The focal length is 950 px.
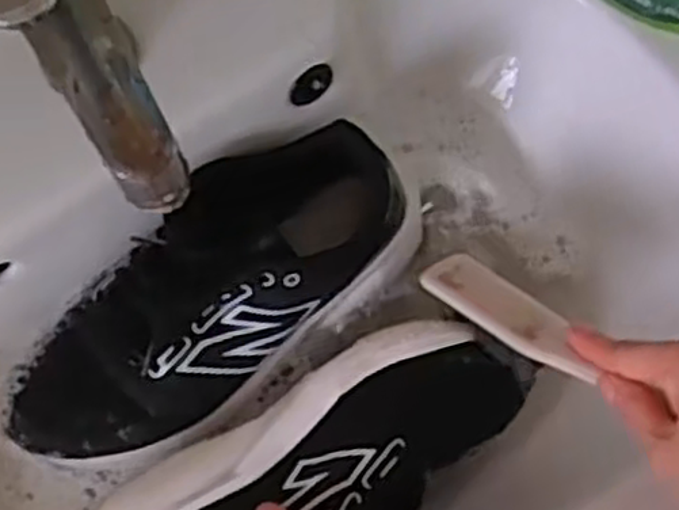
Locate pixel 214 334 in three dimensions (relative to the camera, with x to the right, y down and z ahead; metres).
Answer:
(-0.070, 0.045, 0.539)

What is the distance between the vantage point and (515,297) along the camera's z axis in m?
0.506

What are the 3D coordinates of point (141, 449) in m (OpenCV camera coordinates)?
(-0.116, 0.115, 0.564)

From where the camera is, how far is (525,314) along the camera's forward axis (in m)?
0.494

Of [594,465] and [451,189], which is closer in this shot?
[594,465]

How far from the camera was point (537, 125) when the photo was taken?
60.2 cm

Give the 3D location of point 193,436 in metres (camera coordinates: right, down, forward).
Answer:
(-0.085, 0.105, 0.555)

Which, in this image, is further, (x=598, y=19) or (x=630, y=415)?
(x=598, y=19)

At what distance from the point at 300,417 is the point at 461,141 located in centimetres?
21.9

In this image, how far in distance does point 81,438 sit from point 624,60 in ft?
1.258

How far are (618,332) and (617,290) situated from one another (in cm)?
2.6

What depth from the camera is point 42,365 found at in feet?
1.811

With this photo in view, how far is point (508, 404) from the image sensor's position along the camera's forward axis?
1.768 ft

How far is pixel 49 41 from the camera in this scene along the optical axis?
374 millimetres

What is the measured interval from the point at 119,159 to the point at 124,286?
196 millimetres

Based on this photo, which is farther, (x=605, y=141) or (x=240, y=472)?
(x=605, y=141)

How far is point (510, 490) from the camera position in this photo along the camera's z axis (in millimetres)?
530

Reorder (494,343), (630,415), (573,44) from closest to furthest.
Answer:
(630,415)
(494,343)
(573,44)

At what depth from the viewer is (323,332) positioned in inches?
22.87

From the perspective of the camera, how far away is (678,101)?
21.18 inches

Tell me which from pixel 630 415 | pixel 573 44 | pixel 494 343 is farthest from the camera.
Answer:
pixel 573 44

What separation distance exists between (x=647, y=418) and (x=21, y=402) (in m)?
0.343

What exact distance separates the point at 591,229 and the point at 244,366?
23.1cm
